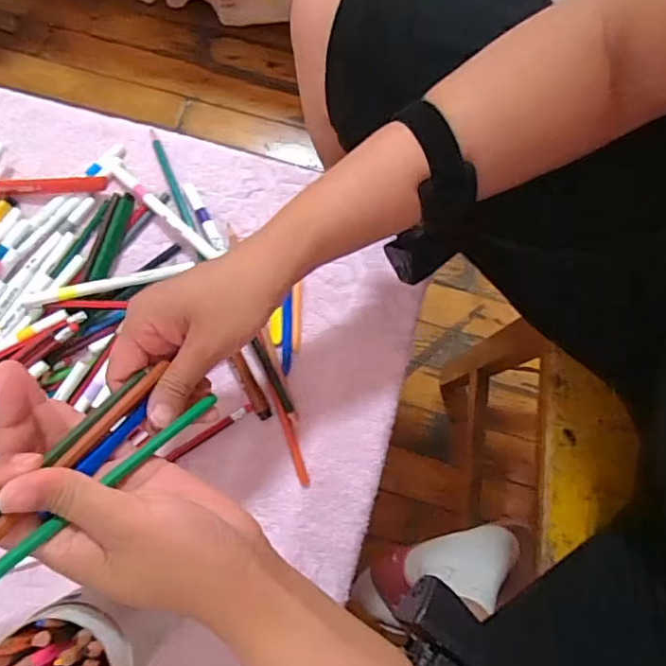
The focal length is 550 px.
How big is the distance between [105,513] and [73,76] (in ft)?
3.511

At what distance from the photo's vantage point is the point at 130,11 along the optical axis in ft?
3.467

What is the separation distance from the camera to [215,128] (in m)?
1.031

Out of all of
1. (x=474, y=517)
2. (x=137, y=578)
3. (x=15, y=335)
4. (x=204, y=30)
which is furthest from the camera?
(x=204, y=30)

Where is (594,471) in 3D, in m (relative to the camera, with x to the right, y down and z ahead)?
(0.216, 0.117, 0.474)

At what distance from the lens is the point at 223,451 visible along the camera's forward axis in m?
0.419

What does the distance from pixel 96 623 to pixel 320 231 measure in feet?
0.774

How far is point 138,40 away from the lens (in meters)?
1.062

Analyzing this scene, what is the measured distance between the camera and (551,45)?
0.317 metres

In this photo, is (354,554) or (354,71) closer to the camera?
(354,554)

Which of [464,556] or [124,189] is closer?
[124,189]

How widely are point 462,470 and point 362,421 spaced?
1.759 ft

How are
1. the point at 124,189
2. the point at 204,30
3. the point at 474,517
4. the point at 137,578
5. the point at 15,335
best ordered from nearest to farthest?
the point at 137,578 → the point at 15,335 → the point at 124,189 → the point at 474,517 → the point at 204,30

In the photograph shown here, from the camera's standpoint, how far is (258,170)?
480 millimetres

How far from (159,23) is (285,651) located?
3.789ft

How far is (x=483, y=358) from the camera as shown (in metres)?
0.716

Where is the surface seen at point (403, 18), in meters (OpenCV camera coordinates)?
(0.053, -0.249, 0.449)

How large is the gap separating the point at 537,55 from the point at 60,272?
1.223 ft

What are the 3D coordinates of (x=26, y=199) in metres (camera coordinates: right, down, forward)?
(-0.268, -0.116, 0.458)

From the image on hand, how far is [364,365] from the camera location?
45.1 cm

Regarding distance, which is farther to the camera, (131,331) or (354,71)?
(354,71)

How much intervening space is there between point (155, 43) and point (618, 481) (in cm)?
108.5

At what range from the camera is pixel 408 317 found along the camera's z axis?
46.2 centimetres
